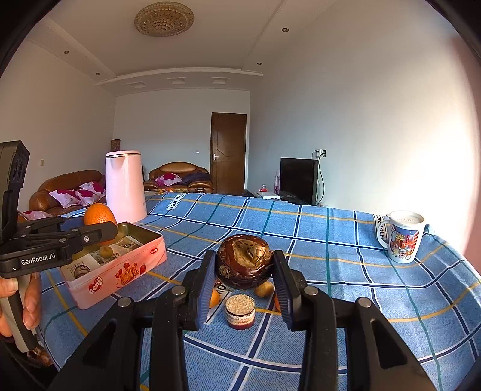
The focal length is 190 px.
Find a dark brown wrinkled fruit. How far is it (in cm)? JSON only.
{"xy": [243, 260], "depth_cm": 10.7}
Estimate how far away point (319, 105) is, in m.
1.60
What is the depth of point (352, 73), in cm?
103.3
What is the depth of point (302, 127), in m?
2.00
